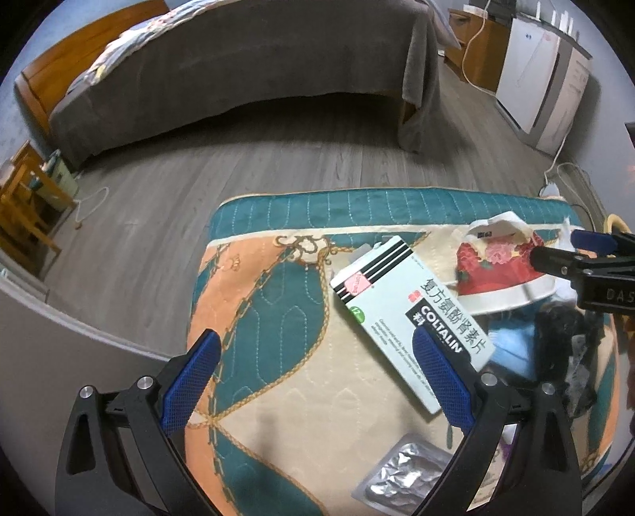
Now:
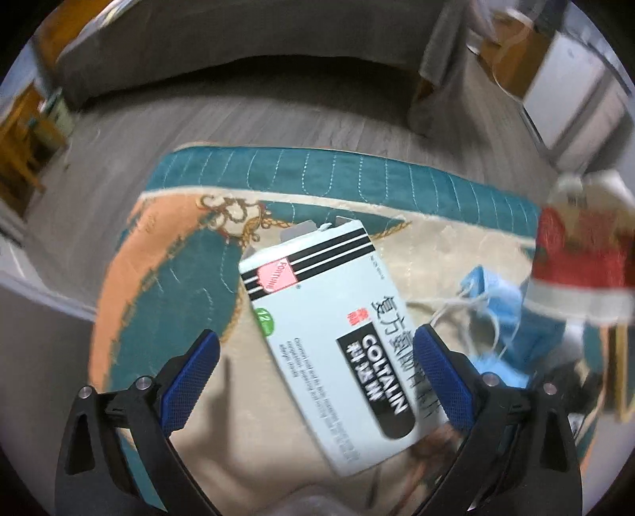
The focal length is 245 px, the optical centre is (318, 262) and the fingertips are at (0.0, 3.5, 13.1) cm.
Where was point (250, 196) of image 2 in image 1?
[315, 233]
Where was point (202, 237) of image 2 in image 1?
[284, 268]
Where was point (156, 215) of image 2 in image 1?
[237, 256]
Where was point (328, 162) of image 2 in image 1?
[364, 199]
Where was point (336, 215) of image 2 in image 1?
[382, 236]
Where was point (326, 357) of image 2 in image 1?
[401, 327]
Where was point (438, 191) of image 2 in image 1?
[444, 206]
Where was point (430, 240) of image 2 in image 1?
[446, 242]
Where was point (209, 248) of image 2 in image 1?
[292, 275]
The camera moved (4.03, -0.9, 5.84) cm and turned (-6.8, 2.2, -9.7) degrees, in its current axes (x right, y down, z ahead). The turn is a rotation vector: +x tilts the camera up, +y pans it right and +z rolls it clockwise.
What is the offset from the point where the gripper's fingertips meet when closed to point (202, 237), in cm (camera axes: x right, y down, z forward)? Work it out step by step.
Same point in image 1: (284, 268)
Lens distortion: too large to triangulate
Estimated depth ≈ 14.4 cm
Right of the camera ≈ -7.4 cm
Down from the camera ≈ -1.6 cm
Offset = (right, down, depth) - fingertips = (-7.4, -1.6, 14.4) - (0.0, 3.5, 13.1) = (-7.4, -5.1, 1.3) cm
Between the fingers? no
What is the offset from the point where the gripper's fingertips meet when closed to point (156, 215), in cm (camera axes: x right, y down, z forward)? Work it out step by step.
Same point in image 1: (237, 256)
Lens distortion: too large to triangulate
Estimated depth ≈ 14.7 cm
Right of the camera ≈ -11.7 cm
Down from the camera ≈ -3.4 cm
Offset = (right, down, depth) - fingertips = (-11.7, -3.4, 14.7) - (0.0, 3.5, 13.1) = (-11.7, -6.9, 1.6) cm
Between the fingers? no
